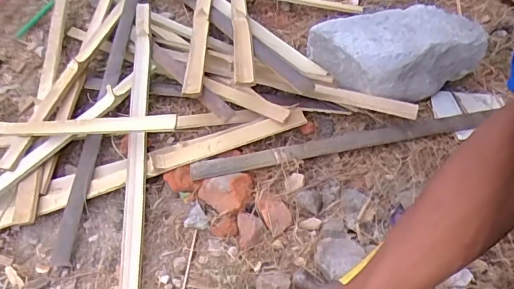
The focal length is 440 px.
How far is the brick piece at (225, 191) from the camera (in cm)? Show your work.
Edge pixels: (198, 196), (253, 186)
Actual span ≈ 7.5 cm
Span in pixels = √((253 - 198)² + (196 - 186)²) = 56 px
Distance from the camera = focal length × actual span / span in pixels = 440 × 7.5 / 56 = 58.9 cm
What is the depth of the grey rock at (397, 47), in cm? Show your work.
Edge pixels: (309, 58), (484, 28)
Actual span ≈ 27.7 cm
Span in pixels = √((484 - 309)² + (58 - 28)²) = 178 px
Distance from the camera = focal length × actual span / span in pixels = 440 × 27.7 / 178 = 68.5 cm
